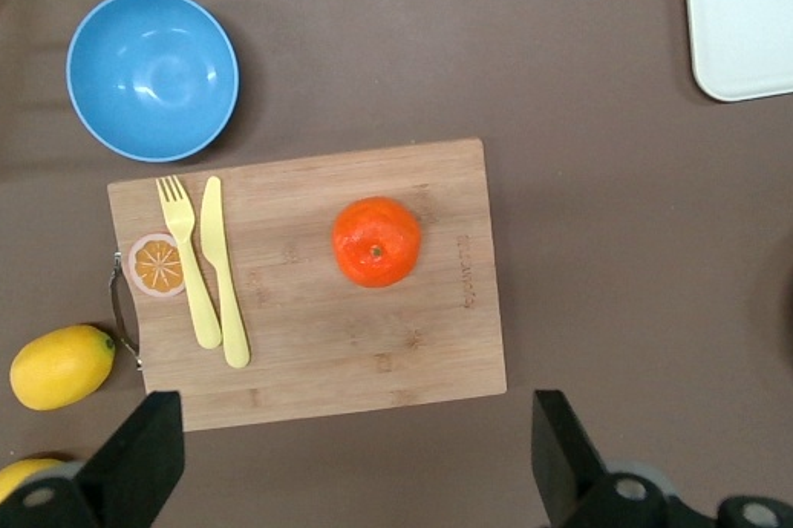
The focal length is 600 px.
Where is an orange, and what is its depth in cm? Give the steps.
Location: (377, 234)
Edge pixels: (366, 198), (388, 285)
Apparent span = √((388 - 366)² + (285 - 198)²) = 90 px
Actual span ≈ 7.3 cm
Depth = focal length · actual span / apparent span = 600 · 7.3 / 90 = 48.7 cm
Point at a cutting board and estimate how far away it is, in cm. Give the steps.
Location: (339, 348)
Edge pixels: (135, 307), (493, 266)
Apparent span = √((493 - 135)² + (307 - 266)²) = 360 px
Actual span ≈ 32.2 cm
Depth = focal length · actual span / apparent span = 600 · 32.2 / 360 = 53.7 cm
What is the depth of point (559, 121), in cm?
52.7
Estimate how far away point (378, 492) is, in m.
0.567
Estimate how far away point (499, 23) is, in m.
0.515
